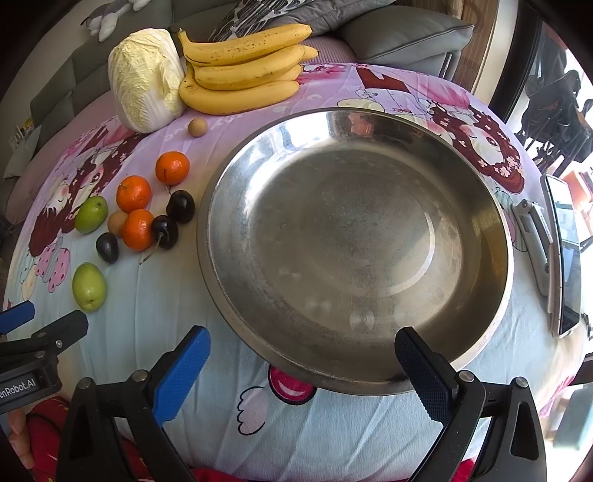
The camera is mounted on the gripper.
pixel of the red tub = Not in the image.
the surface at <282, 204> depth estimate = 18 cm.
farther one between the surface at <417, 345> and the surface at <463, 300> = The surface at <463, 300>.
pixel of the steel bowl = <482, 230>
